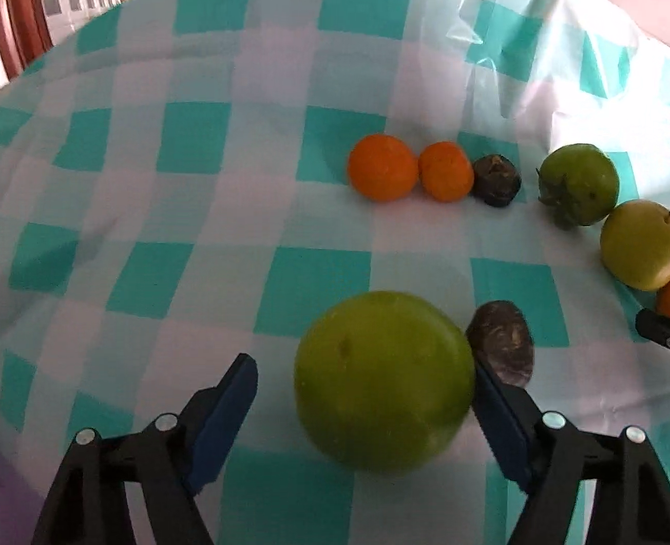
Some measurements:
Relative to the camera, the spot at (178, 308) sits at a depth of 166 mm.
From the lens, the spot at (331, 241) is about 186 mm away.
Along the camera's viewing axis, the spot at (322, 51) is 174 mm out.
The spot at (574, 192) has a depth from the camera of 153 mm.
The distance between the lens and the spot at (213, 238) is 194 mm.
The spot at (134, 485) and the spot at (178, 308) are 104 mm apart.
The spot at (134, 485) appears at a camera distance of 108 mm.
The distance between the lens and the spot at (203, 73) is 183 mm.
